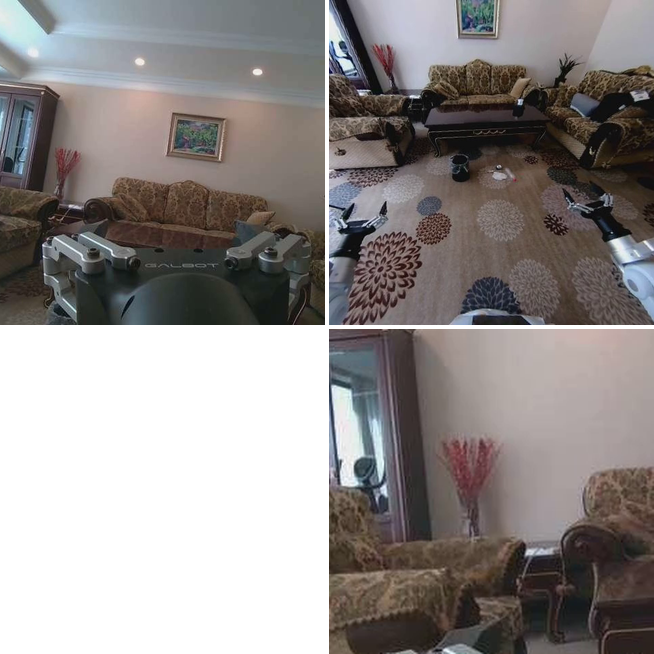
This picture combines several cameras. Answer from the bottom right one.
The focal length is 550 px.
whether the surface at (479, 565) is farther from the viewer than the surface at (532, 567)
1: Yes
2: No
2

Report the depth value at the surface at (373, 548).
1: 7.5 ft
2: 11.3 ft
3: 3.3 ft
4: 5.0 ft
1

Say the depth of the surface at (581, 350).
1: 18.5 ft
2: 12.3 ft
2

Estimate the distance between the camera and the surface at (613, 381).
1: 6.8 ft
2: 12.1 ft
2

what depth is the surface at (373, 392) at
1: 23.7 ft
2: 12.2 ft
2

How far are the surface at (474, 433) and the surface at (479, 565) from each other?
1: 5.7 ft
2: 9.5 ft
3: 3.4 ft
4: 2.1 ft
1

